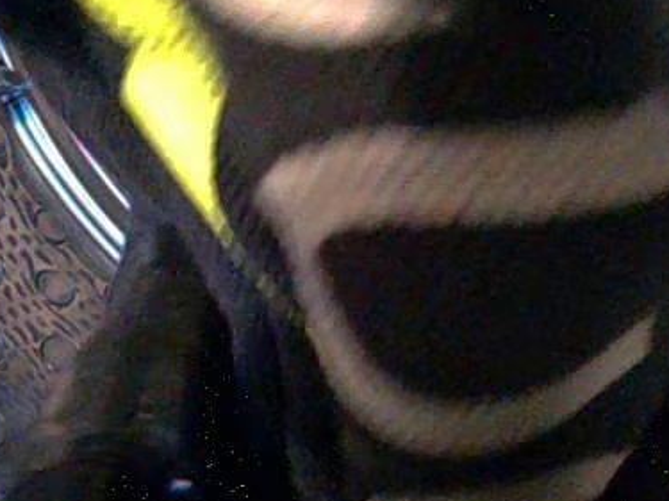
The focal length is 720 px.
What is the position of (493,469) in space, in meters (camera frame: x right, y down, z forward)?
(0.012, 0.016, 0.055)

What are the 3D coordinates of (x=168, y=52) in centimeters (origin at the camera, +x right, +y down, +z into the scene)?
(-1.3, -1.5, 5.4)

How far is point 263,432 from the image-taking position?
0.064 m

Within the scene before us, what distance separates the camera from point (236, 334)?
0.062 metres

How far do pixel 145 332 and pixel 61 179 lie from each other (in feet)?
1.324

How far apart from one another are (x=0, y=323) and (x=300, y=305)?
1.269 feet

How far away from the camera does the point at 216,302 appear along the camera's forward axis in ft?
0.206

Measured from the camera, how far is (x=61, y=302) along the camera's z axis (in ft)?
1.366

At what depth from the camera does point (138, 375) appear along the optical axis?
0.059 m

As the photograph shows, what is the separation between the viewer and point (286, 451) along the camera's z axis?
0.062 meters

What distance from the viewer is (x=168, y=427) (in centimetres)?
6.0

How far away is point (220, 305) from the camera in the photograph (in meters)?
0.063

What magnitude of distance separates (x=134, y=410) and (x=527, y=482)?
3.1 cm

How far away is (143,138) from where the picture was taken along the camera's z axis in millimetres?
59

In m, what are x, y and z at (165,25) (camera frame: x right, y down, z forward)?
(-0.013, -0.017, 0.053)
